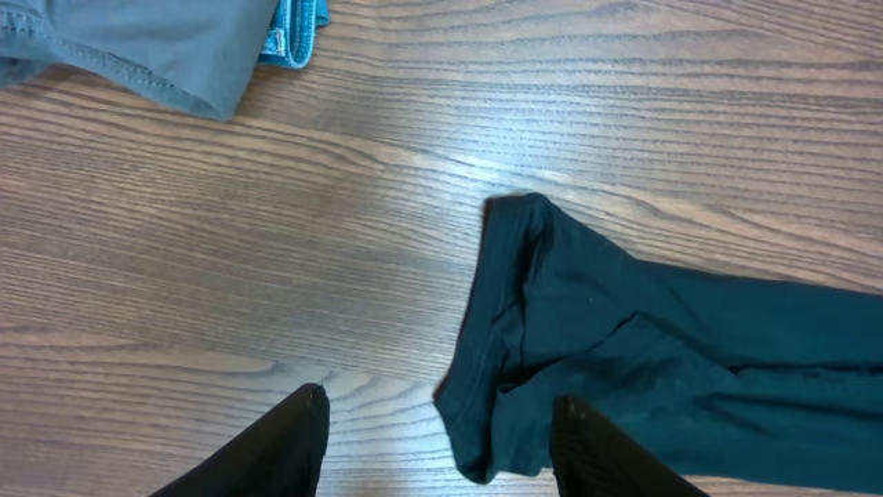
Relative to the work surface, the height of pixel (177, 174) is 0 cm.
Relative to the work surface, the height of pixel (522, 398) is 2 cm.
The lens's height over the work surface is 31 cm.
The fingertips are 22 cm off the work surface.
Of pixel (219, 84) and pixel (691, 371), pixel (691, 371) is lower.
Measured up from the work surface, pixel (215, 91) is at 8 cm.
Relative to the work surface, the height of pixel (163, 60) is 8 cm.
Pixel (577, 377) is 2 cm above the work surface.
